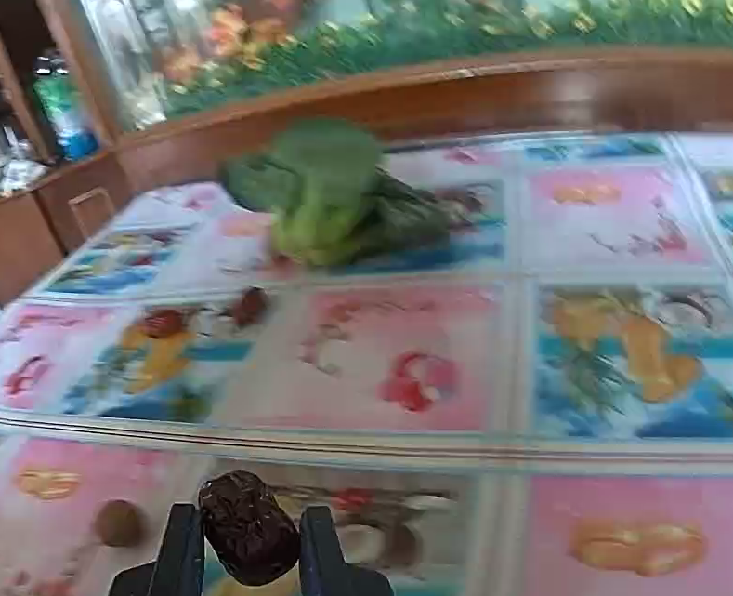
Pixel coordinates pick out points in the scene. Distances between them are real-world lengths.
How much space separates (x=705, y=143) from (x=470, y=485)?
39.6 centimetres

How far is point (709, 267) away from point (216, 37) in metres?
1.200

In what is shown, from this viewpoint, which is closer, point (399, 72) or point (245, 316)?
point (245, 316)

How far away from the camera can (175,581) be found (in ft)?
0.262

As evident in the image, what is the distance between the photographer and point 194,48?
4.073 ft

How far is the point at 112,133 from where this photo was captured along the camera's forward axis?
1.353 meters

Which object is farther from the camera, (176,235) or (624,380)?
(176,235)

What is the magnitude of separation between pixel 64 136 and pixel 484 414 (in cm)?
143.2

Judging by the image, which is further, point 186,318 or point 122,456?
point 186,318

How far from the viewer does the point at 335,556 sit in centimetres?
9.4

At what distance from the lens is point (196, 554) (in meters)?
0.093

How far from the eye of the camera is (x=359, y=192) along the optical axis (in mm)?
373

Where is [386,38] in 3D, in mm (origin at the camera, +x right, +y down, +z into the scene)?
(64, -572, 1180)

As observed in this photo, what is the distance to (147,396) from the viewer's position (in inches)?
12.31

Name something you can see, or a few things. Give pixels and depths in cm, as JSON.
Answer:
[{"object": "tablecloth", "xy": [610, 582], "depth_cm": 16.7}, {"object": "dark wrinkled red date", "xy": [248, 526], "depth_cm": 10.5}]

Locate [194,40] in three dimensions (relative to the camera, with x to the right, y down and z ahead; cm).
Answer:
(-37.8, -62.7, 123.1)

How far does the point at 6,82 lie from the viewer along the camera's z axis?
1279 millimetres

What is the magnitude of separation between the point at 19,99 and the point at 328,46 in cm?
85.9
